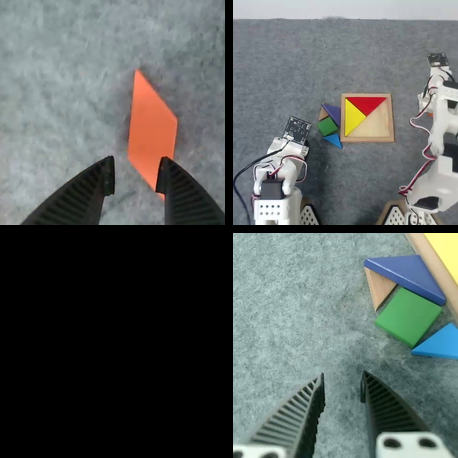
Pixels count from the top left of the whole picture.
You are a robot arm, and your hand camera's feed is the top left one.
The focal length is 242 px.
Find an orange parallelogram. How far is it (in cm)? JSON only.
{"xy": [152, 133], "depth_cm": 13.5}
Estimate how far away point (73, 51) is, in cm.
13.0
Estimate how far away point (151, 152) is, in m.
0.137
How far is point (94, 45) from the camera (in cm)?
13.0
